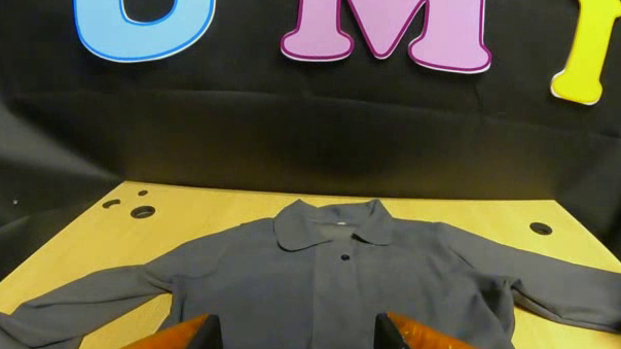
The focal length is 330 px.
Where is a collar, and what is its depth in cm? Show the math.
Location: (366, 215)
Edges: (273, 226), (393, 218)
Size in pixels = sqrt((393 - 273)**2 + (226 - 218)**2) = 120 px
True size ~ 22.8 cm
Depth = focal length * true size / size in pixels = 330 * 22.8 / 120 = 62.7 cm
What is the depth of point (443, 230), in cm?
55.4
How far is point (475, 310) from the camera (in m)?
0.35
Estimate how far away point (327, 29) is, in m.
0.47
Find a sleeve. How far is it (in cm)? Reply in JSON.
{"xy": [101, 290], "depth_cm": 39.0}
